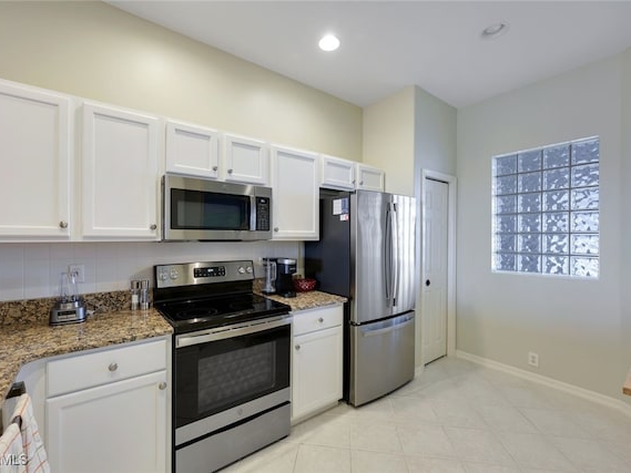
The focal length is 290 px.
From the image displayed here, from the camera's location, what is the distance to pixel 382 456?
6.24 feet

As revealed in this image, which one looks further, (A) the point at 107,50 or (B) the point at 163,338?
(A) the point at 107,50

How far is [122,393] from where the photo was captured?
1430 millimetres

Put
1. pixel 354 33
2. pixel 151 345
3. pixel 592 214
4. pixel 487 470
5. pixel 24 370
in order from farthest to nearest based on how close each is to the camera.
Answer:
pixel 592 214 > pixel 354 33 > pixel 487 470 > pixel 151 345 > pixel 24 370

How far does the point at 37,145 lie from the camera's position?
144cm

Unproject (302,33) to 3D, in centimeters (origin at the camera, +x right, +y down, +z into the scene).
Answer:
(-10, -154, 223)

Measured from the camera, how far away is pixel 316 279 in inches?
107

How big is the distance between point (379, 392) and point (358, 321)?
68 centimetres

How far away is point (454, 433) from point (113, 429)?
2.17m

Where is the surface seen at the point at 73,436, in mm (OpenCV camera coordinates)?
(-1106, 917, 1307)

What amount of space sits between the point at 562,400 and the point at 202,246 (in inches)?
131

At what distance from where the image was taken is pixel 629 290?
242 centimetres

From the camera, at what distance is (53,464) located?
1.26m

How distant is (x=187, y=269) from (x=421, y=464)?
79.5 inches

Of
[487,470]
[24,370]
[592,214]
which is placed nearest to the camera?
[24,370]

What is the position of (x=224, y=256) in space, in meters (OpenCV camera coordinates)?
(-0.76, 0.17, 2.42)

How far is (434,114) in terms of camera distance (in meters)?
3.20

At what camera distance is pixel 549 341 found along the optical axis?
2855 millimetres

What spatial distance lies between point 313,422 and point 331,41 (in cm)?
294

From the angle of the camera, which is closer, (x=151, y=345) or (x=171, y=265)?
(x=151, y=345)

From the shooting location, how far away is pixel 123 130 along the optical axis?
1674 millimetres

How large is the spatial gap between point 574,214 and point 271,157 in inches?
110

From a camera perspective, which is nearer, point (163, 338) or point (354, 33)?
point (163, 338)
